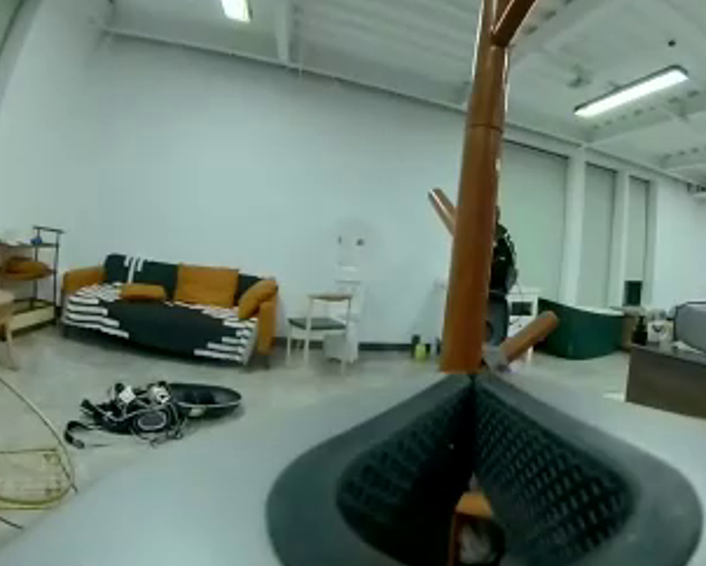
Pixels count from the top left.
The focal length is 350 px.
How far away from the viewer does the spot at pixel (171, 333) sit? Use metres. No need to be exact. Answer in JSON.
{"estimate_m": 3.4}
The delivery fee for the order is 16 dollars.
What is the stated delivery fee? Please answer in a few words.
16 dollars
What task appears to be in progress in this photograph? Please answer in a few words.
Handling a brown wooden stand
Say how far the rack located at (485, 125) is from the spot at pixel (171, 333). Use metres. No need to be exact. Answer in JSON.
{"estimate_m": 3.6}
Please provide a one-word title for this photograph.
Interior
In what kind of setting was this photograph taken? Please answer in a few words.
A large indoor room with white walls
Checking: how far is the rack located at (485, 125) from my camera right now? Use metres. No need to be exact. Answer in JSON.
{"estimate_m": 0.3}
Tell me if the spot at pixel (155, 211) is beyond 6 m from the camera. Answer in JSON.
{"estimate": false}
